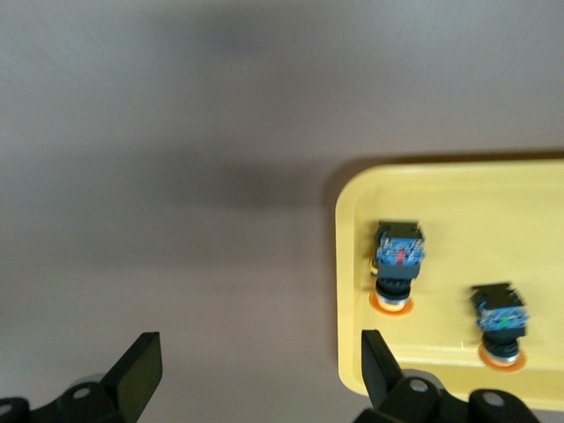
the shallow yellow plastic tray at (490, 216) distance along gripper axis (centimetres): 11.3
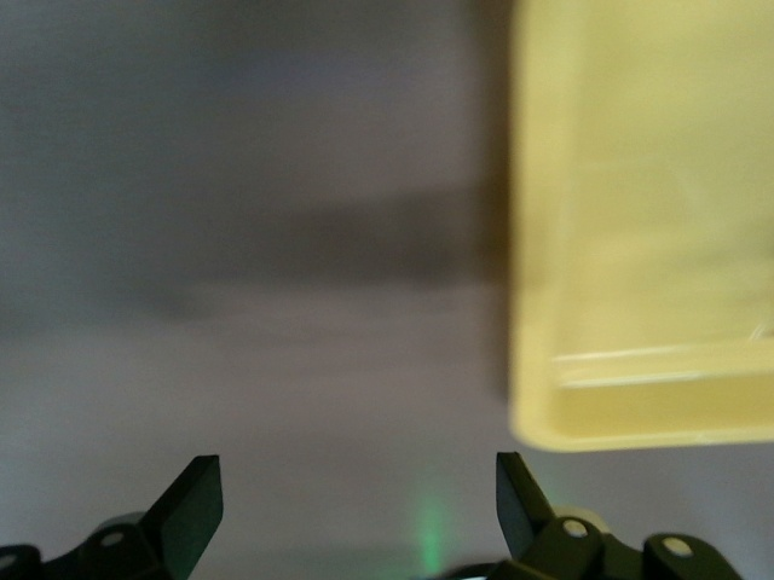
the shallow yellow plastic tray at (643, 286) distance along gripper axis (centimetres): 5.2
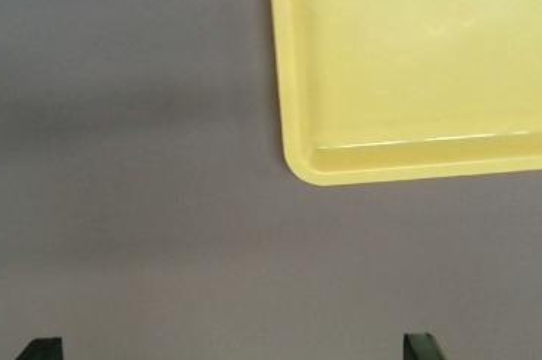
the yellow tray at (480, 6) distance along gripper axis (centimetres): 33.6
